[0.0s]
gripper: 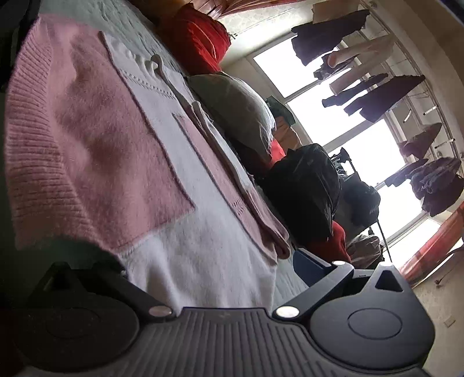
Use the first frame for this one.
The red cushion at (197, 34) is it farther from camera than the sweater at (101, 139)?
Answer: yep
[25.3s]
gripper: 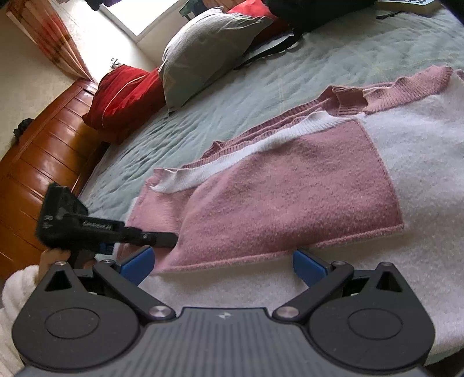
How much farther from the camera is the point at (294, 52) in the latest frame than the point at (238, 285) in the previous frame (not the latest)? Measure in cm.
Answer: 19.6
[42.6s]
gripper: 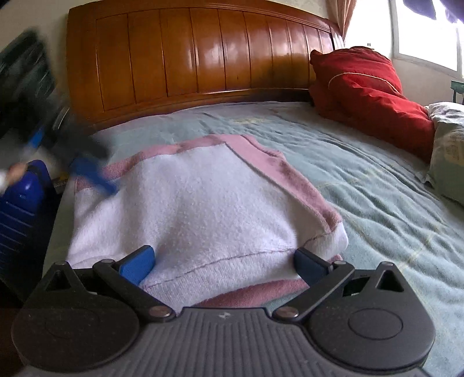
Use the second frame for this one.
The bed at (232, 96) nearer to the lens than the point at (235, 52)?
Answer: yep
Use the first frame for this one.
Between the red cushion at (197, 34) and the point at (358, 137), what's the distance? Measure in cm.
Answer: 235.3
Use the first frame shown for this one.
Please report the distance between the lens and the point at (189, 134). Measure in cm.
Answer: 30.5
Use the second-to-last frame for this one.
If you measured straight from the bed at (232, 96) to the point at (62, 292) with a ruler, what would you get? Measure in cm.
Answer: 46.8
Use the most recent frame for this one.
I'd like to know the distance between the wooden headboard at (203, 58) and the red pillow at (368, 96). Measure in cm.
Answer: 62.1
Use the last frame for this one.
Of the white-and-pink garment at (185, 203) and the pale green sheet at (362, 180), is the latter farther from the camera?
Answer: yep
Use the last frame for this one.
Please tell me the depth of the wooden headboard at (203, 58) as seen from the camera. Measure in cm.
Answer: 71.9
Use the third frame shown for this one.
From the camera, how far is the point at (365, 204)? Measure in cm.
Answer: 24.7
